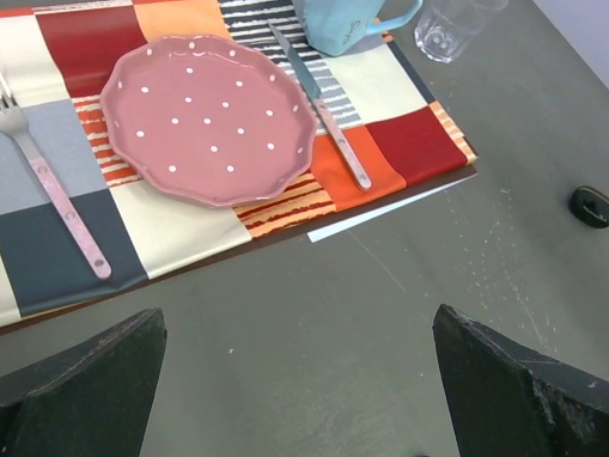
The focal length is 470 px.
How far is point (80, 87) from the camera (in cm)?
42.3
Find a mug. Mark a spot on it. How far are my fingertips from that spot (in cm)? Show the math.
Where the fingertips would meet: at (297, 320), depth ~ 14.9 cm
Mug: at (342, 2), depth ~ 46.9 cm
Forward = object depth - fingertip depth = 46.9 - 14.9 = 32.0 cm
Right of the fingertips ~ 4.8 cm
Down from the fingertips ~ -27.9 cm
Distance = sqrt(forward**2 + right**2 + down**2) = sqrt(32.0**2 + 4.8**2 + (-27.9)**2) = 42.7 cm
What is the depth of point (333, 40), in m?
0.51
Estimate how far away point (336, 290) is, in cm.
41.9
